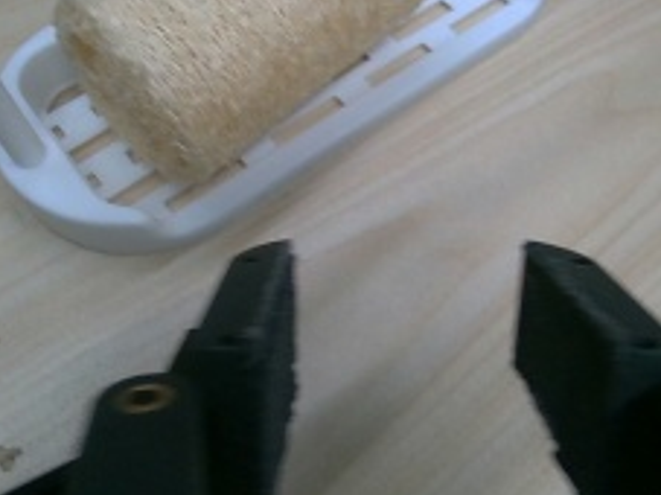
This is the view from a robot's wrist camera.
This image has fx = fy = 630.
Give me the range from the camera to the spot at (420, 394).
13.9 cm

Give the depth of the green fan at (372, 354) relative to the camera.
I can't find the green fan in this picture.

Compute the depth of the loofah roll at (246, 24) in camera coordinates.
12.9 cm

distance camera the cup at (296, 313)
I can't see the cup here.

